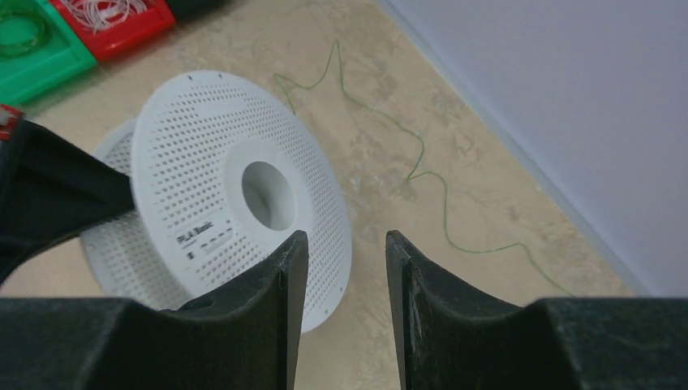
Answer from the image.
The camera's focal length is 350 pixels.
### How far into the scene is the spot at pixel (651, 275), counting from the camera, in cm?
51.2cm.

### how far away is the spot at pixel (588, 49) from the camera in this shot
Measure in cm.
42.6cm.

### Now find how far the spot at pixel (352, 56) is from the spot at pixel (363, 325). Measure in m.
0.412m.

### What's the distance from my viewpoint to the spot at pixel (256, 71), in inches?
20.9in.

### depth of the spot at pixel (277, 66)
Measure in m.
0.541m.

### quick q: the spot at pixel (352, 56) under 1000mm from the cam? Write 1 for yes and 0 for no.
1

